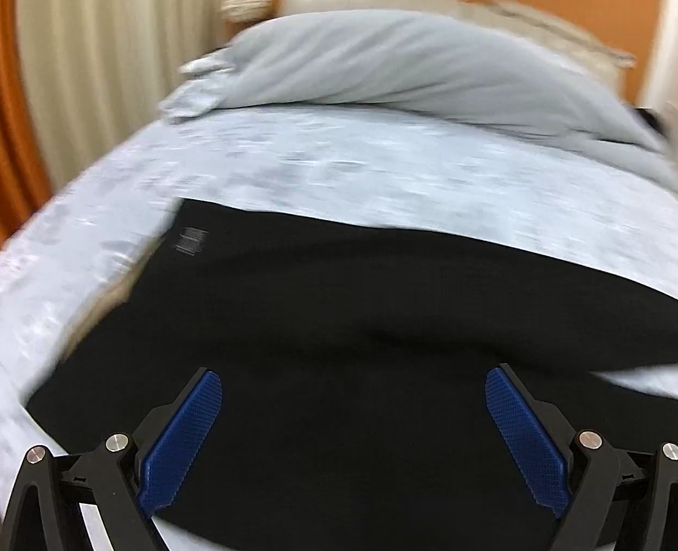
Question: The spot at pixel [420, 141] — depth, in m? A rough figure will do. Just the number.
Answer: 0.64

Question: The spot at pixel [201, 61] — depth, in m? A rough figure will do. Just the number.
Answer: 0.71

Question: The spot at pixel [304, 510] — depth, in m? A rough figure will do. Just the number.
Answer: 0.18

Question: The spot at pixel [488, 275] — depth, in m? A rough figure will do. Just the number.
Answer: 0.31

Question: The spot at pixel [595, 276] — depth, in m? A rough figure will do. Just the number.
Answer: 0.34

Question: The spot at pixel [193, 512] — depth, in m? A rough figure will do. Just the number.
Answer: 0.17

